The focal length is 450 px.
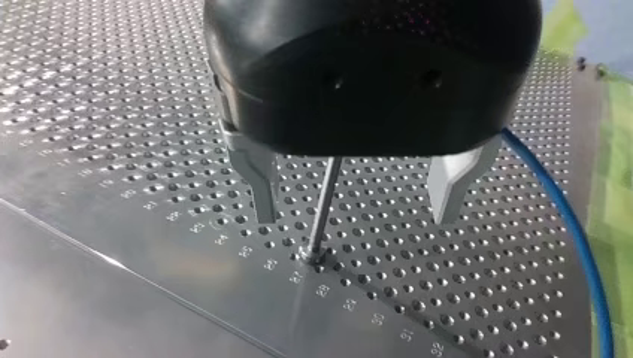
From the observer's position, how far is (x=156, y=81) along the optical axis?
458 millimetres

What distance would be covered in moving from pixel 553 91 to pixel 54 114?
599 mm

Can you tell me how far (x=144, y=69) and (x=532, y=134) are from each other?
430mm

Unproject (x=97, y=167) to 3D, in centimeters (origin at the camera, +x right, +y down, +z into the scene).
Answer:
(-17.2, -1.9, 35.0)

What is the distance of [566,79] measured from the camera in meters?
0.667

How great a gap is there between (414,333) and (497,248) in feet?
0.389

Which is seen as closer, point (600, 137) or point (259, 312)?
point (259, 312)

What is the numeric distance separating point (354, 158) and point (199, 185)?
0.144 meters

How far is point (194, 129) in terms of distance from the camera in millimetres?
409

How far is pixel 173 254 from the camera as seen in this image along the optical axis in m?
0.301

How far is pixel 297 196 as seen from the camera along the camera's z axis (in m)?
0.367

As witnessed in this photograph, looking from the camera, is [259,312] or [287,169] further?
[287,169]

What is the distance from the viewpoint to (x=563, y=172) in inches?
18.50

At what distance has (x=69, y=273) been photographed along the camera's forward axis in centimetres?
27.6

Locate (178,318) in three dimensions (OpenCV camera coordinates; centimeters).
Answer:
(-8.4, 7.4, 26.7)

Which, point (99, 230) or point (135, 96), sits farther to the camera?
point (135, 96)

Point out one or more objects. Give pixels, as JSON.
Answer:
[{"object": "rounded black housing", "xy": [373, 73]}]

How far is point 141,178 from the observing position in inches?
13.74
